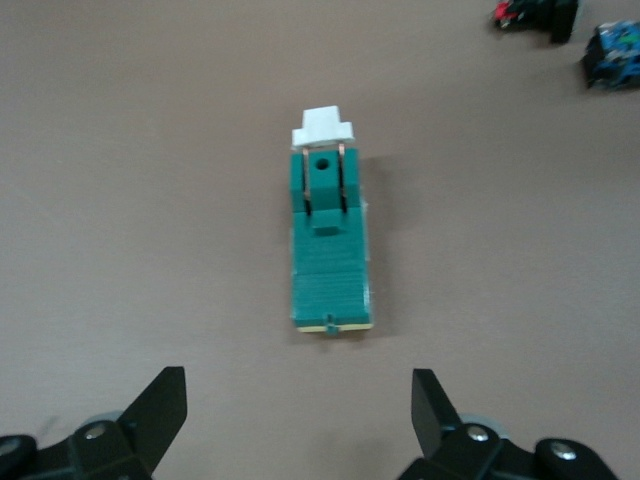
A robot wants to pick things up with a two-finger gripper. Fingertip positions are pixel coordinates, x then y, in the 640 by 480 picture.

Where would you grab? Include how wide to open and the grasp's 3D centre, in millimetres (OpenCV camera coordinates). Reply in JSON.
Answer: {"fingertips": [[280, 230], [382, 220]], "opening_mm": 65, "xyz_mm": [5, -12, 246]}

